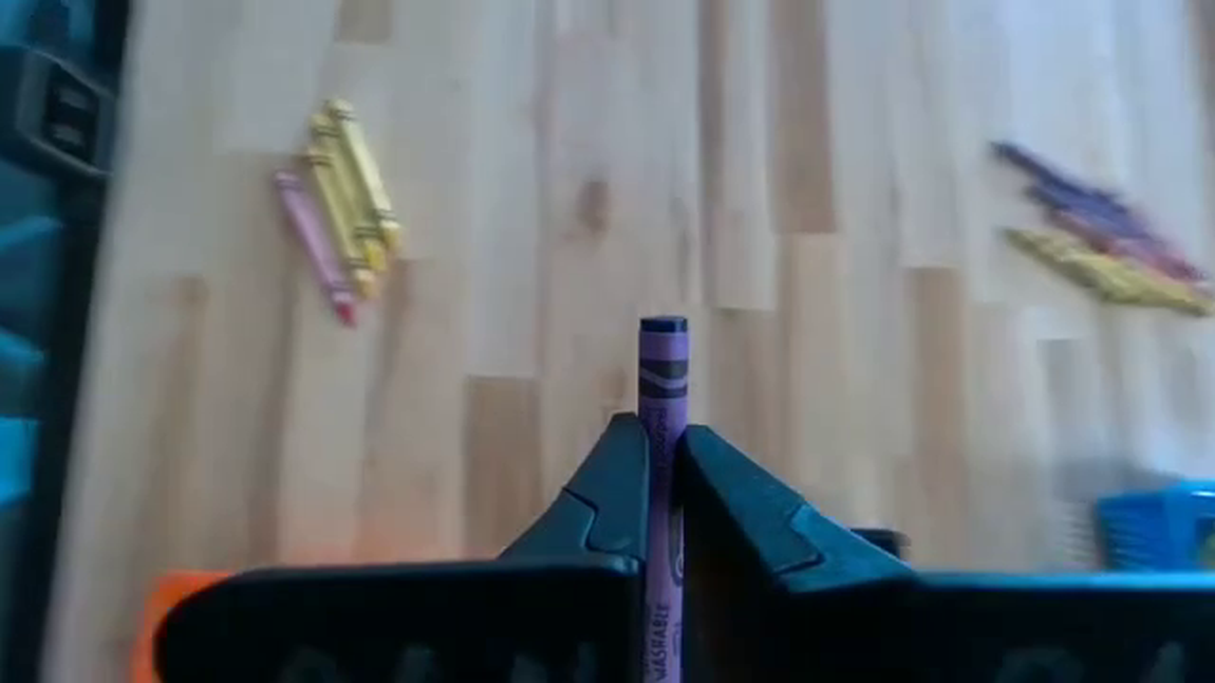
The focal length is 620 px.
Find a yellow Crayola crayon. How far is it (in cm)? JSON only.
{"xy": [365, 230], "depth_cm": 33.4}
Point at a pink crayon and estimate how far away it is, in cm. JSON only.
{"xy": [300, 209], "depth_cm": 32.9}
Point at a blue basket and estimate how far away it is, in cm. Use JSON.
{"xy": [1158, 522], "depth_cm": 33.5}
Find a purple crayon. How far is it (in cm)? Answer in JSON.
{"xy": [665, 331], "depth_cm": 9.8}
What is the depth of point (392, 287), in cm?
33.2
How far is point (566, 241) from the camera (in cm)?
35.1
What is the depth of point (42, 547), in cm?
28.9
